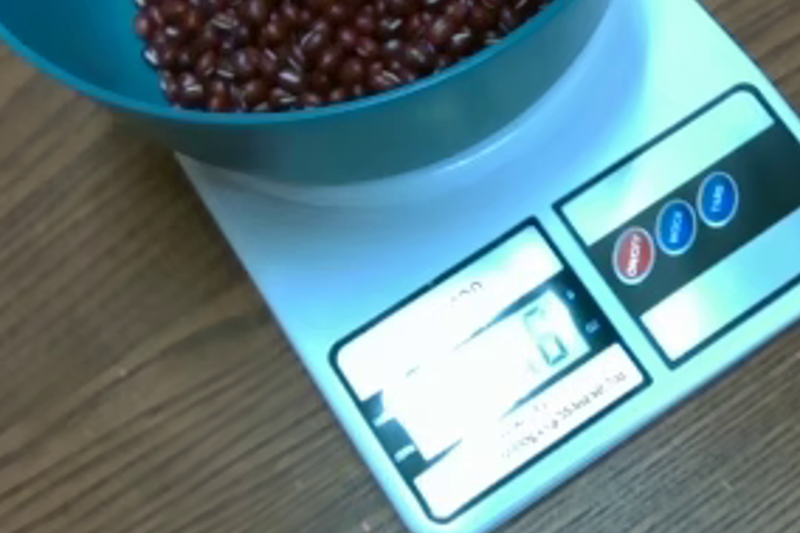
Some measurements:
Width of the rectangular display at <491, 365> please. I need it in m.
I'd say 0.067 meters.

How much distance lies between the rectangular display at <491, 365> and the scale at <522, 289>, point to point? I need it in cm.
I get 2.3 centimeters.

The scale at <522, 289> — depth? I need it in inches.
Its depth is about 9.8 inches.

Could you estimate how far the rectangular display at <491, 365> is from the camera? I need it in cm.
Approximately 24.4 centimeters.

